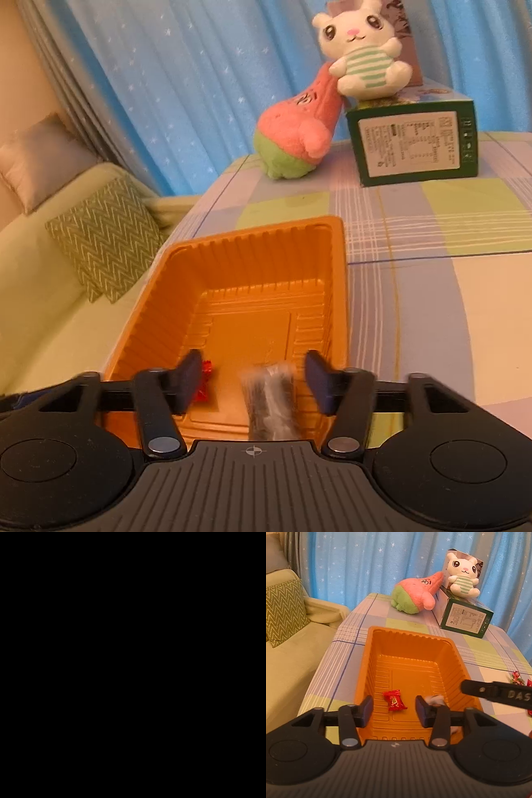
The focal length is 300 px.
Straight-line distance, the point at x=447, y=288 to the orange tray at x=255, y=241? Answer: Around 8.6 in.
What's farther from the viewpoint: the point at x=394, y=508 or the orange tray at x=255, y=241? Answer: The orange tray at x=255, y=241 lies farther out.
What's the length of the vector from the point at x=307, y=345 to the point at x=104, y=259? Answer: Approximately 39.6 in.
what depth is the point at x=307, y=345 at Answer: Roughly 11.2 in from the viewpoint.
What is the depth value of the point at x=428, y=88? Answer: 16.5 in or so.
